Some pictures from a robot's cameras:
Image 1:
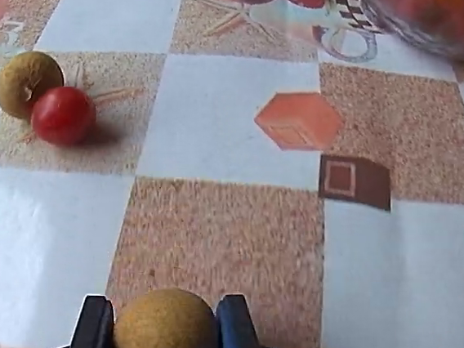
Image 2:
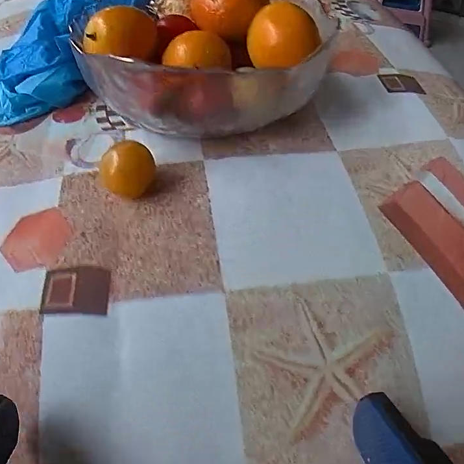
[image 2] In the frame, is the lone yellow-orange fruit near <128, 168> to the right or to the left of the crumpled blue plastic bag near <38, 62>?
right
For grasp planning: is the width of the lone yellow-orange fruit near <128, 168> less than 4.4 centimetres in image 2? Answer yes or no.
yes
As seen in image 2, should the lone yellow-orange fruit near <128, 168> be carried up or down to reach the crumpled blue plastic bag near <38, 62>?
up
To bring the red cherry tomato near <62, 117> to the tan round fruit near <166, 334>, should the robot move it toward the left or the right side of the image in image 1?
right
